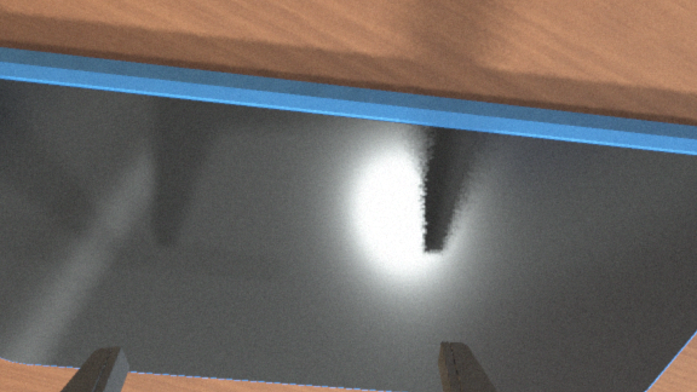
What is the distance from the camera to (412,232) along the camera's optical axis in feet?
0.314

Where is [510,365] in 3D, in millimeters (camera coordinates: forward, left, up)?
(121, -37, -39)

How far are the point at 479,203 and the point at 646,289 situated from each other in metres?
0.043

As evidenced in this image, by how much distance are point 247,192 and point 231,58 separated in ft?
0.074

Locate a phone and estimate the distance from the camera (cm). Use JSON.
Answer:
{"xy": [321, 229], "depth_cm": 9.5}

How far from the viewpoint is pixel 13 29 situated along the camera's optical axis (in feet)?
0.263

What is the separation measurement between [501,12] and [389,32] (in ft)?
0.057

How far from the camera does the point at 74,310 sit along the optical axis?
0.108 meters

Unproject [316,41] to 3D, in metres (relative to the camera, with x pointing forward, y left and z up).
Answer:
(0.082, 0.005, 0.024)

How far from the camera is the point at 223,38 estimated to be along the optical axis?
0.267 feet

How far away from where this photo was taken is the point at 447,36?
82 mm

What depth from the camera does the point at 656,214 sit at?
9.4cm

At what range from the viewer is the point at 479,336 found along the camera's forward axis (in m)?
0.114

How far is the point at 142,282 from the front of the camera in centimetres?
10.3

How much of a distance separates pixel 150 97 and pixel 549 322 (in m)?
0.090
